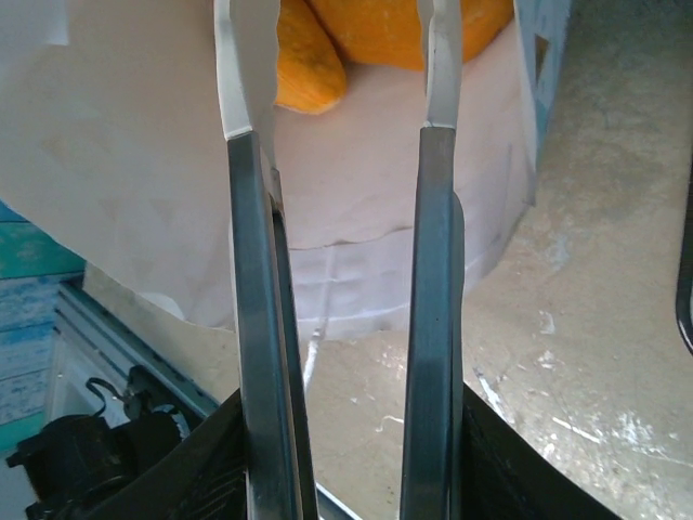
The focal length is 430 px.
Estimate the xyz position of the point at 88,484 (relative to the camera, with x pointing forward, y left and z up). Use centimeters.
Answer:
(35.0, 21.5, -18.9)

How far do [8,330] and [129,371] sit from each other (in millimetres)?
225

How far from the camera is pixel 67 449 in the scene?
14.12 inches

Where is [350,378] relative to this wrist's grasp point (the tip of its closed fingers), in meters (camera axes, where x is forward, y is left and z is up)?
(0.246, -0.002, -0.065)

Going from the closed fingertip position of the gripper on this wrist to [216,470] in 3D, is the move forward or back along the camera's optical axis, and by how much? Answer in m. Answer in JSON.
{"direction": "back", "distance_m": 0.031}

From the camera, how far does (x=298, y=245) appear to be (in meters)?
0.34

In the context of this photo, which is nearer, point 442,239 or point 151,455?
point 442,239

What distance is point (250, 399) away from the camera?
0.248 ft

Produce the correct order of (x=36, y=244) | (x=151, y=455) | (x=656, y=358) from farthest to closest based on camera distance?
(x=36, y=244) > (x=151, y=455) > (x=656, y=358)

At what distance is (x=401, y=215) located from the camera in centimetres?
30.3

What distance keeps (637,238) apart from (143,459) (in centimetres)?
44.5

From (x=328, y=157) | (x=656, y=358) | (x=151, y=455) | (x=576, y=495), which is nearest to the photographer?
(x=576, y=495)

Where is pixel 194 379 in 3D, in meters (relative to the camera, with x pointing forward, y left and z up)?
(0.455, 0.164, -0.132)

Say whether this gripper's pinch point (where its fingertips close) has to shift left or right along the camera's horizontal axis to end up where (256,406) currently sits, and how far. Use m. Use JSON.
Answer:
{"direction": "left", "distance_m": 0.018}

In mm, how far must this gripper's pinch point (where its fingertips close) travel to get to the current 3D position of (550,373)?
207

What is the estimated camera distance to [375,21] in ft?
0.78

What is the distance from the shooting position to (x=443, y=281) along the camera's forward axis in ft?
0.26

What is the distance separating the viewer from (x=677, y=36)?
216 mm

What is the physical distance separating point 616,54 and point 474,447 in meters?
0.25

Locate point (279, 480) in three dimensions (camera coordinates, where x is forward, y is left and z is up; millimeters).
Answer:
(72, 11, -38)

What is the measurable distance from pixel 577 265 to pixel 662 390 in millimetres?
78

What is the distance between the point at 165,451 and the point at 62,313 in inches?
13.06

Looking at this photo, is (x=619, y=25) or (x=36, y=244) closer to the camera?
(x=619, y=25)

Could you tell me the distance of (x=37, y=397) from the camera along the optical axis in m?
0.66

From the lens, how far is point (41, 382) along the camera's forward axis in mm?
656

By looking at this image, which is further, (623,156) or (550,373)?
(550,373)

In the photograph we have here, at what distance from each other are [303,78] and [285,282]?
0.677ft
